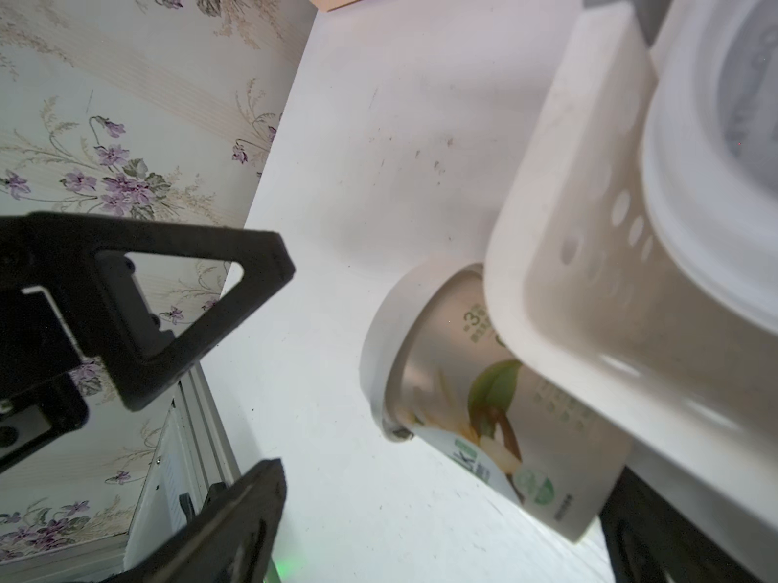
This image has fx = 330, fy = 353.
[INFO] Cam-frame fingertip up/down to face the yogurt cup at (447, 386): up
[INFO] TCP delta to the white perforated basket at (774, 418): right 9.6 cm; up 1.6 cm; forward 0.7 cm
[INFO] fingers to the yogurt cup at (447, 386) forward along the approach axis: 0.9 cm
